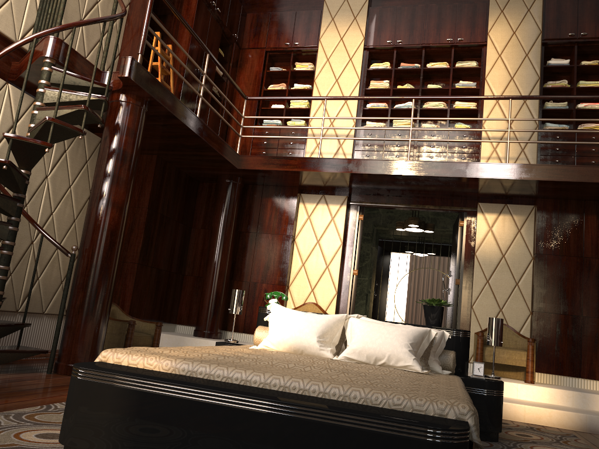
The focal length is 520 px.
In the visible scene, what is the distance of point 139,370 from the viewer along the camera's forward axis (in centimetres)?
192

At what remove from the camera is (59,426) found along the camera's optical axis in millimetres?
2262

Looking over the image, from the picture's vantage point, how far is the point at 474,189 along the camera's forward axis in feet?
18.3

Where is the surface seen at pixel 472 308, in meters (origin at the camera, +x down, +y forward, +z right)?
(0.92, 5.65, 1.89)

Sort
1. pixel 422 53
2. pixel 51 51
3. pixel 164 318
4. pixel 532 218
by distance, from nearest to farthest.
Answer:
pixel 51 51
pixel 532 218
pixel 164 318
pixel 422 53

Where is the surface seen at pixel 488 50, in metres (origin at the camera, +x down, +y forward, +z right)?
(-2.08, 6.21, 2.26)

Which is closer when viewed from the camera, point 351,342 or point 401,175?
point 351,342

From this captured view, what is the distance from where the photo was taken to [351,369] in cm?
249

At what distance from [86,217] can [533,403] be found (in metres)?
4.01

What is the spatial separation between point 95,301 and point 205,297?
2.16m

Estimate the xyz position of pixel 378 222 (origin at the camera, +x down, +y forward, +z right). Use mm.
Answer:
(-31, 7738, 1182)

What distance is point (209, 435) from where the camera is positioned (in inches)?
64.9

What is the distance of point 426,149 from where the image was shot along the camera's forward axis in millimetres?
6209

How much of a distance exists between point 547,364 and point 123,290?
14.6 ft

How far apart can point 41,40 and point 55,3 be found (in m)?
0.43

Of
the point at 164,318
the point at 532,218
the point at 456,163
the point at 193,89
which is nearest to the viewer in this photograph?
the point at 193,89

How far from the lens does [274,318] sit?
323 centimetres

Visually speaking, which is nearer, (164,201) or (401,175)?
(401,175)

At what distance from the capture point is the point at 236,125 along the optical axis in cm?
695

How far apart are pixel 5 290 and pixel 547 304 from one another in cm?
509

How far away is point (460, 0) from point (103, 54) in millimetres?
4788

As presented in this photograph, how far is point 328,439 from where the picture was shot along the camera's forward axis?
155 centimetres

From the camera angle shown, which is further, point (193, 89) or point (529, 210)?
point (529, 210)
